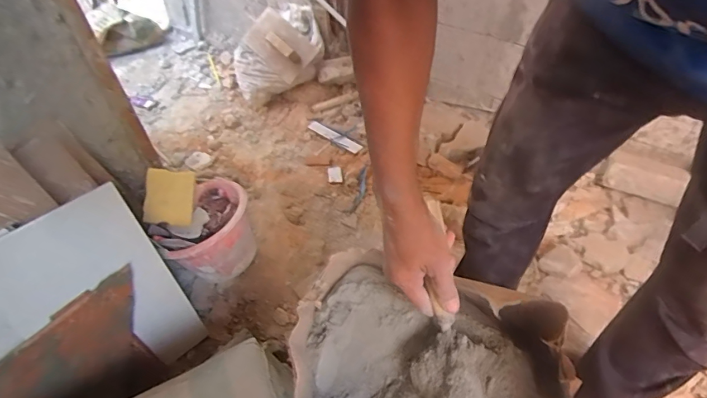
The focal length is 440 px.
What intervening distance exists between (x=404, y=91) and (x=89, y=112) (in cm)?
77.2

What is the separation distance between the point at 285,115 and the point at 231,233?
2.438ft

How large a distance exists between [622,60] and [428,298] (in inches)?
13.04

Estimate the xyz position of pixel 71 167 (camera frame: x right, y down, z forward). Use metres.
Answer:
(-0.544, -0.061, 0.839)

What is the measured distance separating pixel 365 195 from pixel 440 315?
0.808 metres

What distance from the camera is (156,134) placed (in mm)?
1546

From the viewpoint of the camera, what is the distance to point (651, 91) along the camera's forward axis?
0.467 meters

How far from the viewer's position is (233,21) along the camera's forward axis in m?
1.729

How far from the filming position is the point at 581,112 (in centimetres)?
54.8

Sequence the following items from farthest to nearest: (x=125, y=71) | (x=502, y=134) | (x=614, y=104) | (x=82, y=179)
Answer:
(x=125, y=71) > (x=82, y=179) > (x=502, y=134) > (x=614, y=104)

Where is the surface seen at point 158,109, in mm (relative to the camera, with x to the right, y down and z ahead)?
(-740, -339, 1655)

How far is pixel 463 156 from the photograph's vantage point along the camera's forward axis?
132.4 centimetres

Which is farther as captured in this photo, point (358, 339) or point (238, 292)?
point (238, 292)

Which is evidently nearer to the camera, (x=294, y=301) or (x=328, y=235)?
(x=294, y=301)

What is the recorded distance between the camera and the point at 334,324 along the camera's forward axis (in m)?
0.514

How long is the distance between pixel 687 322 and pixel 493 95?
945 mm

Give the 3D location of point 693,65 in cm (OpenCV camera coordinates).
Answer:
(33.5, -13.1, 42.9)

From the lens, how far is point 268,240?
1.142 metres

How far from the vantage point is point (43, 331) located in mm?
721

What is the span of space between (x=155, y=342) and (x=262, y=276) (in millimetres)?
265

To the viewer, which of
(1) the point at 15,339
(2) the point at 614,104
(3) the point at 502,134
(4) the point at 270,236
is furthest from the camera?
(4) the point at 270,236

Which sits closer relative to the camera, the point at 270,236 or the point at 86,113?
the point at 86,113

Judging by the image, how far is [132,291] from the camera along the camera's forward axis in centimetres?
81.4
